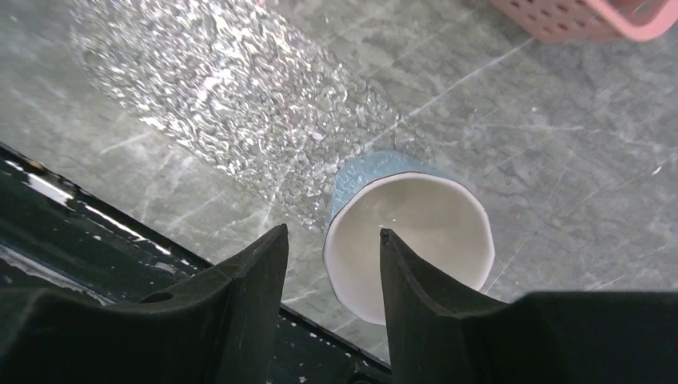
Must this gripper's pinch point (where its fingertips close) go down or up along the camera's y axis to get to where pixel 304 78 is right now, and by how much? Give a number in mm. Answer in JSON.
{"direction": "up", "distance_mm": 100}

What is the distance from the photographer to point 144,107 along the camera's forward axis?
0.248 metres

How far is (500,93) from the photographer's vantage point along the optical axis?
0.877 feet

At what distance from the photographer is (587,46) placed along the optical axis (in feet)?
0.867

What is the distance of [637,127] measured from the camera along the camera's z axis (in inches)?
11.19

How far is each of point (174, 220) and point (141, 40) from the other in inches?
5.18

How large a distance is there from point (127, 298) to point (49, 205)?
0.301ft

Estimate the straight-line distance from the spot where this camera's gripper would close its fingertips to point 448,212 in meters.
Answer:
0.070

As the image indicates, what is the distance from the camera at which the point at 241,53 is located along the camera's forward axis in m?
0.245

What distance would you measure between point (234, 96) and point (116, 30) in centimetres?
8.8

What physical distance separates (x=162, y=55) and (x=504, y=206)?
288mm

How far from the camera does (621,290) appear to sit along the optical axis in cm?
32.3

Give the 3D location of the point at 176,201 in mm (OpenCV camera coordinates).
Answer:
(-131, 8, 267)

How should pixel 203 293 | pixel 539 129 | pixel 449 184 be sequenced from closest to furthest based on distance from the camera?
pixel 203 293
pixel 449 184
pixel 539 129

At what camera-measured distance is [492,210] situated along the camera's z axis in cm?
29.1

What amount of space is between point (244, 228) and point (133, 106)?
0.119 m

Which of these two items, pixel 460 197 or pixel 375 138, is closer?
pixel 460 197

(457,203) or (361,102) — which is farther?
(361,102)

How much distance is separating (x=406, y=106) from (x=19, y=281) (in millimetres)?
328

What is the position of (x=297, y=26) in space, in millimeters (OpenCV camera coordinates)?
(-33, -115, 244)

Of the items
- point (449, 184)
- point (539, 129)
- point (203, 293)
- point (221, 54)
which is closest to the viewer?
point (203, 293)

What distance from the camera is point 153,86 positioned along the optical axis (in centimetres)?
24.5

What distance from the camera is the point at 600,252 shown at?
31.1 centimetres

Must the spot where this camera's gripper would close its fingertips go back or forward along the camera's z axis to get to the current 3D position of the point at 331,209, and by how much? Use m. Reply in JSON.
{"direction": "forward", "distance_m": 0.130}

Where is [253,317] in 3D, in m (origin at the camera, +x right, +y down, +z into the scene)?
(-0.025, 0.035, 0.095)

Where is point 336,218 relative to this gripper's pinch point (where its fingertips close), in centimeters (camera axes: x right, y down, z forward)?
(0.2, -0.6, 0.9)

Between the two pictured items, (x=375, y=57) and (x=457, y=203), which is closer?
(x=457, y=203)
